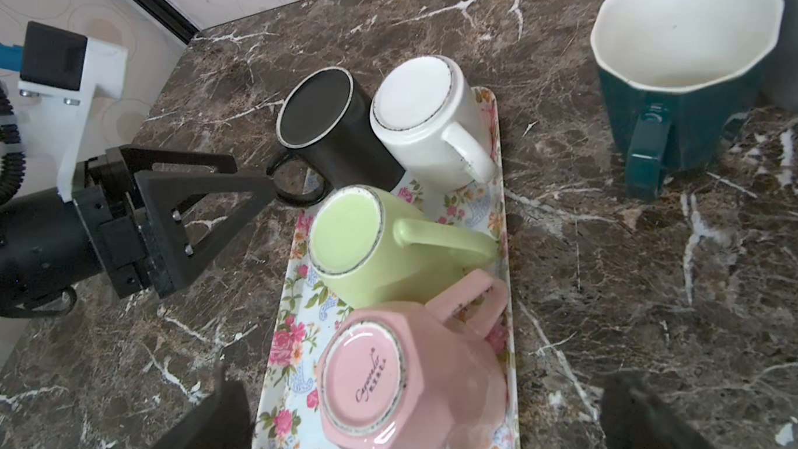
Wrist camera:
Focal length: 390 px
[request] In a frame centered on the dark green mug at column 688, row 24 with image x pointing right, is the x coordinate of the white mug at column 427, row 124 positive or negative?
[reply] negative
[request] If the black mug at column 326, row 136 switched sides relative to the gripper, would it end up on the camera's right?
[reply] yes
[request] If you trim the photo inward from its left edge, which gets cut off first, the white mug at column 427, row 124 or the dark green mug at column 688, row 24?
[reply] the white mug
